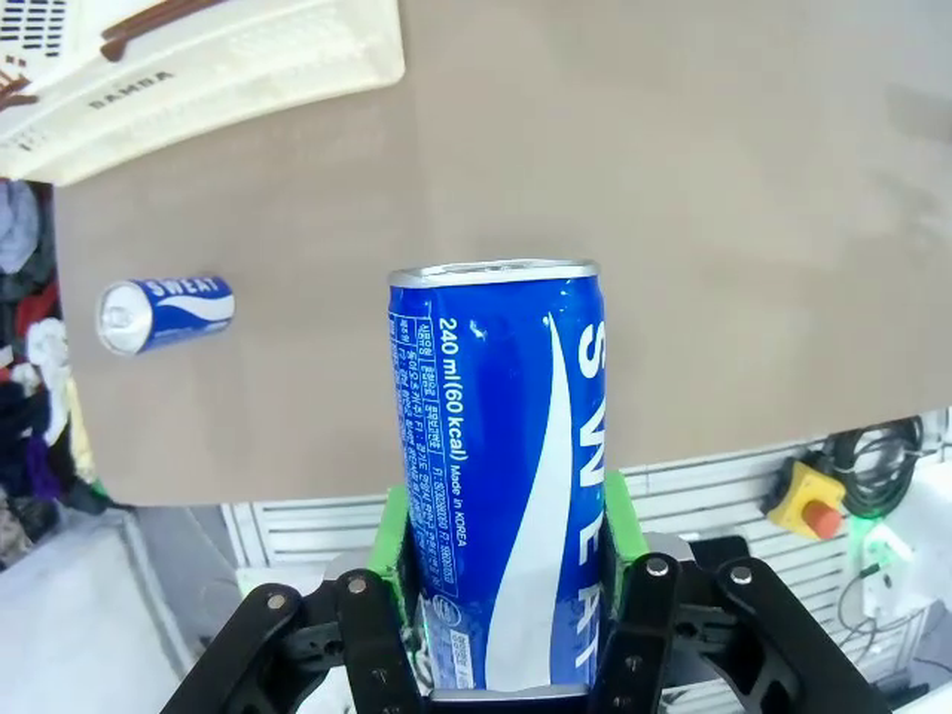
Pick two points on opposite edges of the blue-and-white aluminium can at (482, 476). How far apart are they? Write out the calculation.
Actual span: about 4.4 cm
Edge pixels: (407, 482), (603, 469)
Span in pixels = sqrt((603 - 407)^2 + (482 - 469)^2) = 196 px
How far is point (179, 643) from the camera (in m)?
1.547
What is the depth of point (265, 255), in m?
0.432
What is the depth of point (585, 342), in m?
0.109
